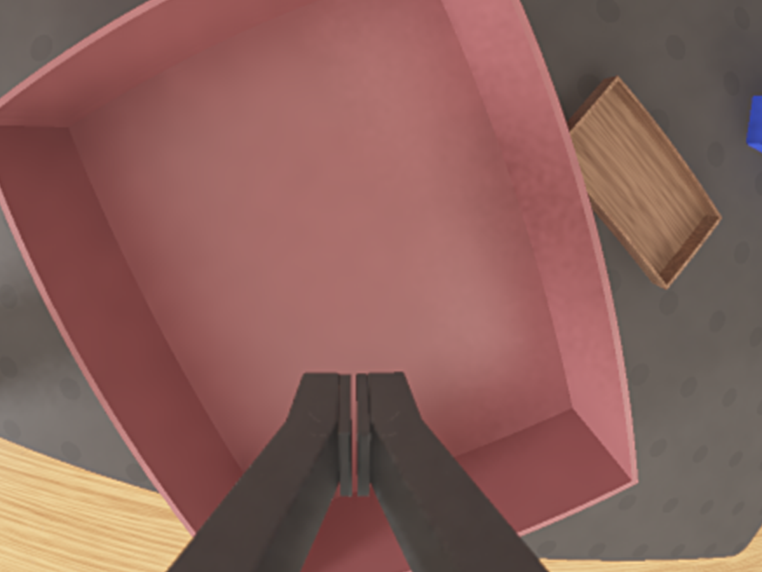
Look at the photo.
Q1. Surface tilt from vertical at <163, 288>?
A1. about 90°

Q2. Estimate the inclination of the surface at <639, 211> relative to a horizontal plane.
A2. about 0°

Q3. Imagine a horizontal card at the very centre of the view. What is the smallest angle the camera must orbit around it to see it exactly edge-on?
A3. about 74°

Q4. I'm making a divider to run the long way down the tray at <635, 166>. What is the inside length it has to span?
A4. about 10.2 cm

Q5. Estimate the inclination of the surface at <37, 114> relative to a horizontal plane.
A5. about 90°

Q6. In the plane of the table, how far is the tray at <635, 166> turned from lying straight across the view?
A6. about 41°

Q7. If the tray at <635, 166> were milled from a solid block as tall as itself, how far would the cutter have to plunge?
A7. about 1.3 cm

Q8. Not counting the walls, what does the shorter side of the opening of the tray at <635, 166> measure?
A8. about 5.4 cm

